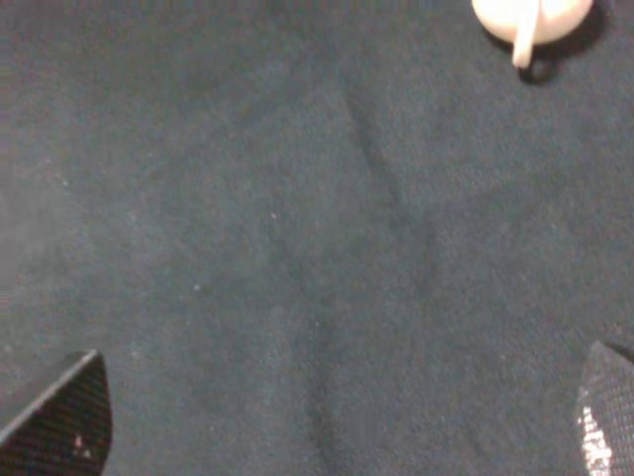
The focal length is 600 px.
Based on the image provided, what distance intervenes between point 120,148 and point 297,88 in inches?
5.75

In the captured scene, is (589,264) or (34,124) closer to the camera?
(589,264)

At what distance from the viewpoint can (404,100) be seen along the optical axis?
0.458 m

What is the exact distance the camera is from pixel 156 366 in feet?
1.242

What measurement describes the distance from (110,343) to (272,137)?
18.7cm

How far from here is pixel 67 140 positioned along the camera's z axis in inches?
19.04

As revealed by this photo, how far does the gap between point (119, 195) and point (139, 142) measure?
50 millimetres

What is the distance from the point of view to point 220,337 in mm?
382

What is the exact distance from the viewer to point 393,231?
40.4 cm

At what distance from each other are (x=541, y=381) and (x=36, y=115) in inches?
16.99

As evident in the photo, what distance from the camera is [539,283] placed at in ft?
1.222

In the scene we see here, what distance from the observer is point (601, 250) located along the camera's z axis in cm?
37.8

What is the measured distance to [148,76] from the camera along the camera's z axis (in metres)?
0.507

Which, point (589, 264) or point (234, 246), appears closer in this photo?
point (589, 264)

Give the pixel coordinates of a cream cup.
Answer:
(530, 15)

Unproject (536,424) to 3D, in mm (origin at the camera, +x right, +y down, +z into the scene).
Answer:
(120, 103, 332)

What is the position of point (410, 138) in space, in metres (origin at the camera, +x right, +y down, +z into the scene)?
(0.069, -0.071, 0.440)

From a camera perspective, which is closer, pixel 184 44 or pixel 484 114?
pixel 484 114
